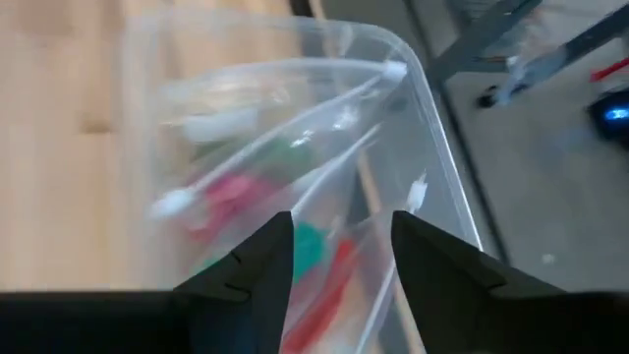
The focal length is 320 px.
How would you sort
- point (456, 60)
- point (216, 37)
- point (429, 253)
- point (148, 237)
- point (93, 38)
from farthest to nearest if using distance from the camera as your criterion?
point (456, 60) > point (216, 37) > point (93, 38) > point (148, 237) > point (429, 253)

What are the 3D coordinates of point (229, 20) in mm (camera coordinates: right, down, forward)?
(-93, -176, 359)

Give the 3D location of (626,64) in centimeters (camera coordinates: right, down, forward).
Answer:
(229.0, -81.0, 230.2)

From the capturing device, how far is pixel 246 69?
346 mm

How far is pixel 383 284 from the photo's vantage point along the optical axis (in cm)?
31.8

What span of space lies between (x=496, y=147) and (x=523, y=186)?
244mm

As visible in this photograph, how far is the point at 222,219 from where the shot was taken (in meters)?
0.277

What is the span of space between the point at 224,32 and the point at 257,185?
0.598 ft

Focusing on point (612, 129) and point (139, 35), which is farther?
point (612, 129)

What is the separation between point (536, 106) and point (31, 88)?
2.316 meters

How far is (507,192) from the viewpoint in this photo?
1598mm

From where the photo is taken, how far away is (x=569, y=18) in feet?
7.219

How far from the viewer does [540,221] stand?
63.52 inches

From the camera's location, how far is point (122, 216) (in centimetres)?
26.2

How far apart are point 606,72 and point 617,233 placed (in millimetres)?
1227

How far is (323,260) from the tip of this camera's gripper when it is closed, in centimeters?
19.0

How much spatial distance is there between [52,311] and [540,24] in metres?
1.628

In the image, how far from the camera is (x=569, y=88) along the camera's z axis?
2105 mm

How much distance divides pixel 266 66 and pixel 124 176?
0.609 ft

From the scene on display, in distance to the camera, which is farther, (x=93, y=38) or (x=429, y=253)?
(x=93, y=38)

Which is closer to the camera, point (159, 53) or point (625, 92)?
point (159, 53)

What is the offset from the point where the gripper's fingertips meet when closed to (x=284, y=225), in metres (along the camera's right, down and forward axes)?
(-0.018, -0.004, -0.018)

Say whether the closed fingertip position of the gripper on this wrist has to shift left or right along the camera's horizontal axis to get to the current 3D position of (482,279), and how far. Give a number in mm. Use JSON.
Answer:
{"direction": "right", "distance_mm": 23}

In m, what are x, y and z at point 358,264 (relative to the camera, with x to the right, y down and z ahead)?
(0.045, 0.086, 0.311)

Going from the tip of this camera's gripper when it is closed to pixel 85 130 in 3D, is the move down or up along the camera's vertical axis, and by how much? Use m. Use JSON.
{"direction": "up", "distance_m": 0.058}

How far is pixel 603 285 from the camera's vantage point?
1631 mm

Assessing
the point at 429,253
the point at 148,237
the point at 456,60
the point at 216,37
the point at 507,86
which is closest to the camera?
the point at 429,253
